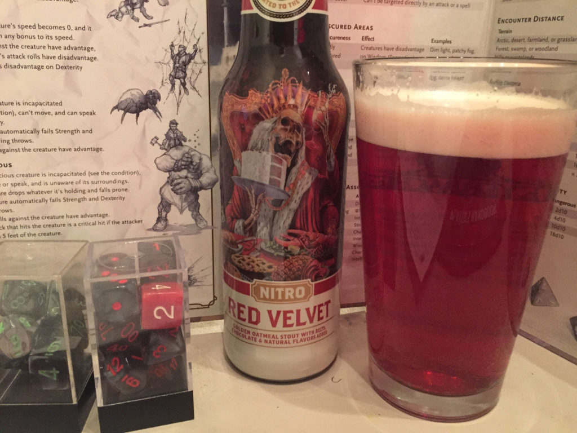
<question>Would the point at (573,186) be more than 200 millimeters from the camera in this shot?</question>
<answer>Yes.</answer>
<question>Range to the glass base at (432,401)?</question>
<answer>30.4 centimeters.</answer>
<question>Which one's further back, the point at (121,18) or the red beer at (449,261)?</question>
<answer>The point at (121,18).</answer>
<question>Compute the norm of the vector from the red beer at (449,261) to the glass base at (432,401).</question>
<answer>6.8 centimeters.</answer>
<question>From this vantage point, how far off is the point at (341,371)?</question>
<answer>34.3 centimeters.</answer>
